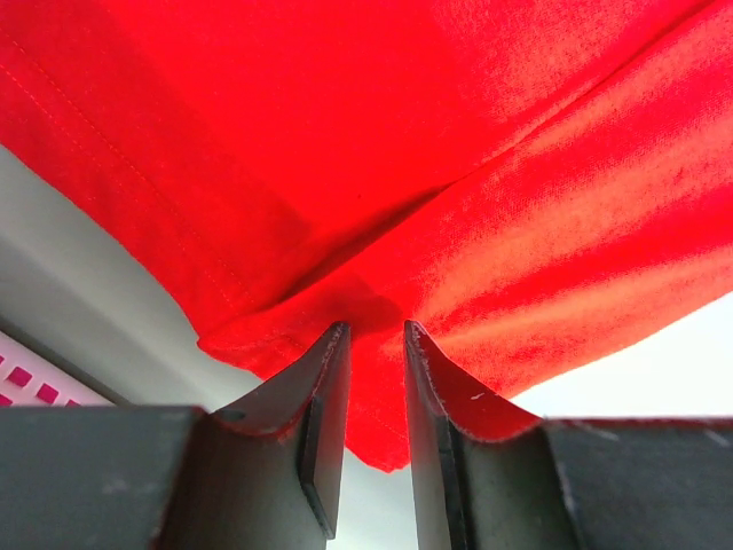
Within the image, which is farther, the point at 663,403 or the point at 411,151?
the point at 663,403

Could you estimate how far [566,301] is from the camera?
6.45 inches

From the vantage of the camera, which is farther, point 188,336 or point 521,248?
point 188,336

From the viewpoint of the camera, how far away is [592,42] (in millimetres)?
123

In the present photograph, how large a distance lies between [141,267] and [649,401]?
223mm

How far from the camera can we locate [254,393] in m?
0.087

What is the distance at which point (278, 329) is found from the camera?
0.523ft

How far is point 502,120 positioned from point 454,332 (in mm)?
77

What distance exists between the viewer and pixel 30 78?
0.122m

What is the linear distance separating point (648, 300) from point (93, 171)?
19.6 centimetres

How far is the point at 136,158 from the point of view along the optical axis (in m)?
0.138

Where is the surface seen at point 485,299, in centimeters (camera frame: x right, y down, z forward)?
(4.1, 0.9, 16.3)

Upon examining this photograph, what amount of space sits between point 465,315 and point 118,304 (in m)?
0.130

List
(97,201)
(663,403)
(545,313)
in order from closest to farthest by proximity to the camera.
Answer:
(97,201)
(545,313)
(663,403)

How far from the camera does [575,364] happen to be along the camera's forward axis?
0.585ft

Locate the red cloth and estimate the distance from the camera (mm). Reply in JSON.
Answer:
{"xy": [378, 172], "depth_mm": 141}

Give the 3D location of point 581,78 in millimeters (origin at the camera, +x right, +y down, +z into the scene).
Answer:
(60, -57, 128)

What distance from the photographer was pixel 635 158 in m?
0.140
